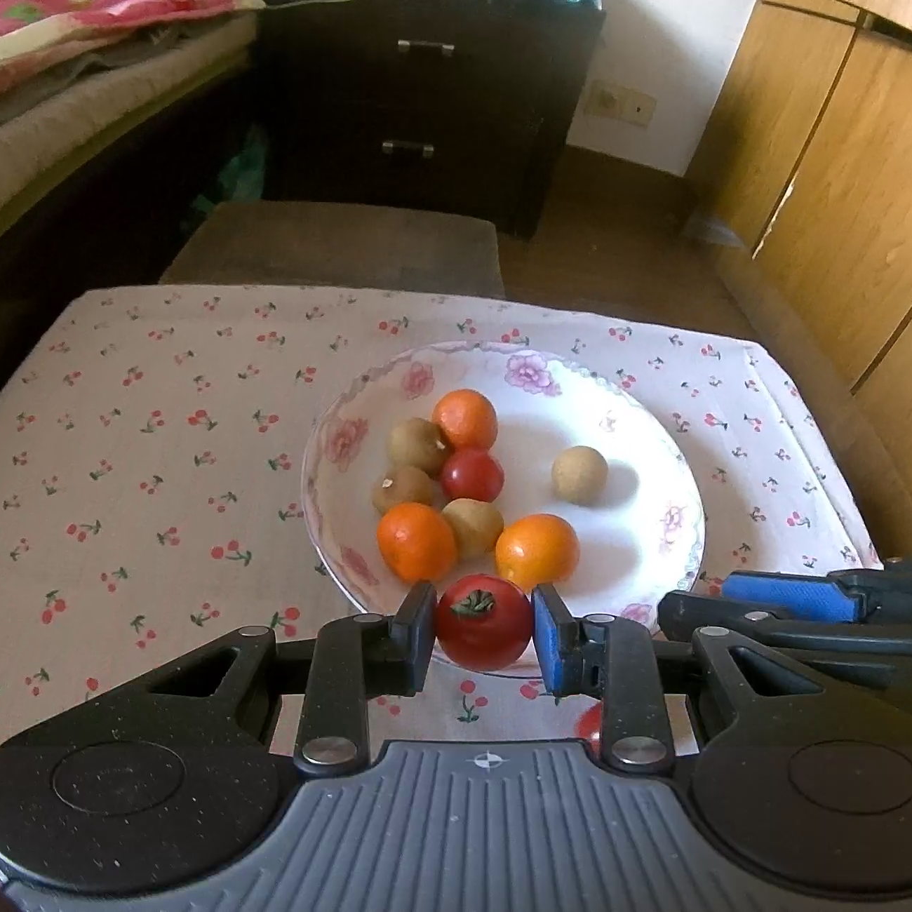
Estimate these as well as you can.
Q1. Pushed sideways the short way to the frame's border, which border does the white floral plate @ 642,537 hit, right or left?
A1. right

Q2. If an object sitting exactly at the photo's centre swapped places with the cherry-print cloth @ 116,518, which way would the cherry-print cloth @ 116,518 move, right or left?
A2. right

